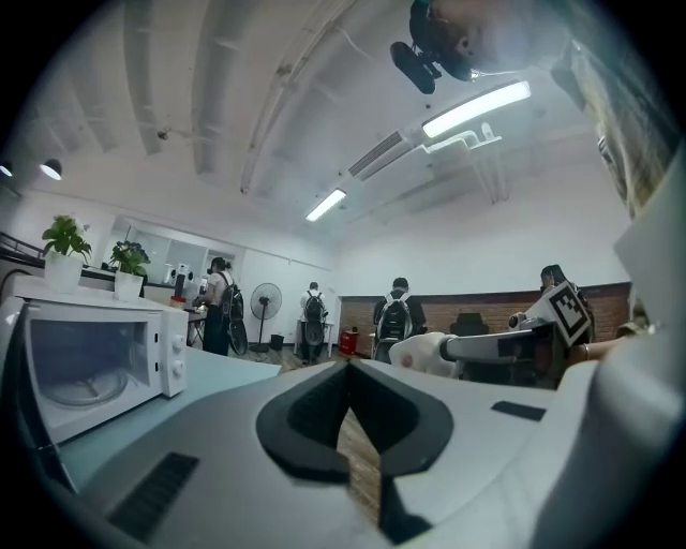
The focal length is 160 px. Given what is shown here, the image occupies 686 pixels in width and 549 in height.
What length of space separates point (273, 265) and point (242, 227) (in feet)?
3.693

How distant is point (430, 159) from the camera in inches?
61.72

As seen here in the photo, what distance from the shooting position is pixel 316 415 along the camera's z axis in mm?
66

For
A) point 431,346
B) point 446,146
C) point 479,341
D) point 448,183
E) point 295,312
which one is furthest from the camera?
point 295,312

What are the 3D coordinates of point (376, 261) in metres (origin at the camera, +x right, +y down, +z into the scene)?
(0.700, -0.340, 3.502)

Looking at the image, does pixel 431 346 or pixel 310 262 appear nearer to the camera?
pixel 431 346

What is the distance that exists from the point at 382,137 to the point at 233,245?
352.8 centimetres

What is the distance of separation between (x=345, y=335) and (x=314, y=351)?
92.3 centimetres

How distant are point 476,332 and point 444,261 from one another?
1.219 meters

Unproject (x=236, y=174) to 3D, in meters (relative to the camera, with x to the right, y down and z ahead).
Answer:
(-2.291, -2.161, 2.681)

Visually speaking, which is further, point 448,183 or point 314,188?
point 314,188

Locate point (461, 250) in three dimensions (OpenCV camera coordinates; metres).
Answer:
(1.837, -0.413, 2.208)

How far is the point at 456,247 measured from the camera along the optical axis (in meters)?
2.279

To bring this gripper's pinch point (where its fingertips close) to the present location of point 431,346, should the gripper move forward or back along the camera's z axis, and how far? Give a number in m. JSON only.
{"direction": "forward", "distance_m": 0.072}

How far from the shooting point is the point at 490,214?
1888mm

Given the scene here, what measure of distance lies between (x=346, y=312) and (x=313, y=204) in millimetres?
2808

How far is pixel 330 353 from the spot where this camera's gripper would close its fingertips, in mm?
3670

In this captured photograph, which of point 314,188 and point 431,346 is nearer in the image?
point 431,346

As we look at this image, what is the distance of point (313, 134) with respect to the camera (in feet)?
6.338

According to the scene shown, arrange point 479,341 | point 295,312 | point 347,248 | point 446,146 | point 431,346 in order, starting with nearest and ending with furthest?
point 479,341
point 431,346
point 446,146
point 295,312
point 347,248

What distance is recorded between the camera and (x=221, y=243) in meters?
2.995

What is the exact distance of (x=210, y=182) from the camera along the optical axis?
2.665 meters

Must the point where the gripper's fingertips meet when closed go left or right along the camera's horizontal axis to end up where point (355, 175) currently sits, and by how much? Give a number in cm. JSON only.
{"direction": "right", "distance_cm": 12.9}

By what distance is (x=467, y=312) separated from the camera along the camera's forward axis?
203.8 cm

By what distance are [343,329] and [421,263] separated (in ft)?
8.305

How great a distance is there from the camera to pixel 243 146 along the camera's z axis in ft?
6.798

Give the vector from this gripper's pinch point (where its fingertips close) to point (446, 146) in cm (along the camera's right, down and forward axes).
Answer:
(119.4, -160.1, 130.2)
